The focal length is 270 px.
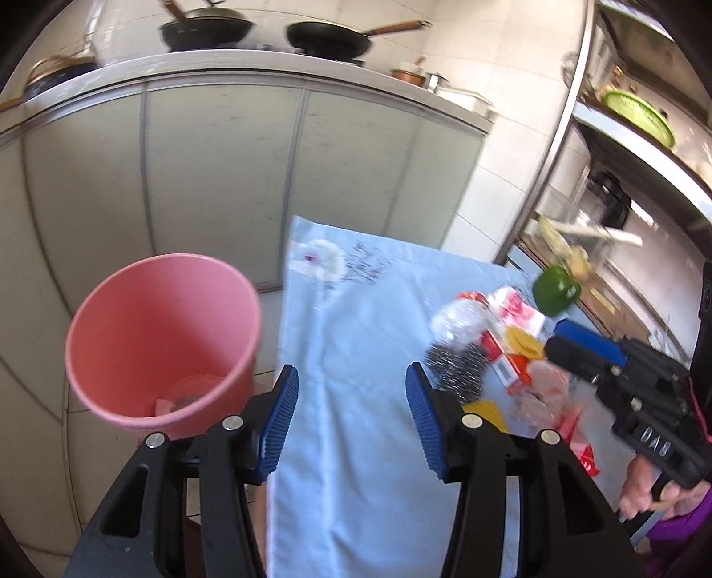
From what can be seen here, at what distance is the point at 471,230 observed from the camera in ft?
3.599

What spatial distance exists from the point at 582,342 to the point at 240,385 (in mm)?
259

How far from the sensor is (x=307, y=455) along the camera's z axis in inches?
6.86

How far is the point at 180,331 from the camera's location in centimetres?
33.9

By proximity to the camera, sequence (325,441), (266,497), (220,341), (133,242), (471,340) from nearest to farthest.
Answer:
(266,497) → (325,441) → (471,340) → (220,341) → (133,242)

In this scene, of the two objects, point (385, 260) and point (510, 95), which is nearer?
point (385, 260)

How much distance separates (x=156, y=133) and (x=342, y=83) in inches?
18.72

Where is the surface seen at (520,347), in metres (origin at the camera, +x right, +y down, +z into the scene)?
(0.198, 0.053, 0.281)

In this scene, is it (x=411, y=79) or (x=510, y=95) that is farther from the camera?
(x=411, y=79)

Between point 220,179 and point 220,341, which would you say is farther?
point 220,179

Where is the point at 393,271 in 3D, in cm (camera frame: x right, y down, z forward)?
(5.4, -4.2, 37.6)

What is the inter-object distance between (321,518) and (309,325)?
7.02 inches

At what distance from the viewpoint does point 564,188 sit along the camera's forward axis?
0.682 metres

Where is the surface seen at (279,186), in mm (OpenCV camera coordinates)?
(-206, -317, 689)

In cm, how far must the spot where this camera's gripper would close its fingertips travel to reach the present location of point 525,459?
8.8

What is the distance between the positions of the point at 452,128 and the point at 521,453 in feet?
3.400

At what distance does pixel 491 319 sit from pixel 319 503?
0.285 metres

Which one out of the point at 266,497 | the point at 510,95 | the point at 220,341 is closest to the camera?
the point at 266,497

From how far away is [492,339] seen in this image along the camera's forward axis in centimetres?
29.6

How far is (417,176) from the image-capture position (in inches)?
35.14

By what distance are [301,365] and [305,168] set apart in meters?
0.631

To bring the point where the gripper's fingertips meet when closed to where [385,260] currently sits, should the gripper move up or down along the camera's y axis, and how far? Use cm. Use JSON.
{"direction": "up", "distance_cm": 9.4}

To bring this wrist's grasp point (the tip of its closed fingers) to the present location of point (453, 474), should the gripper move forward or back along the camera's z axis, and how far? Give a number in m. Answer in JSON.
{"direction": "back", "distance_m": 0.068}

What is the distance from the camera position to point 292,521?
0.440ft

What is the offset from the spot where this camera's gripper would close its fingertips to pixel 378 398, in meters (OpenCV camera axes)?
(0.022, 0.050, 0.101)

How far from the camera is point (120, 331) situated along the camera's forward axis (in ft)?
0.822

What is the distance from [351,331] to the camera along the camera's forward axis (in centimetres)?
28.2
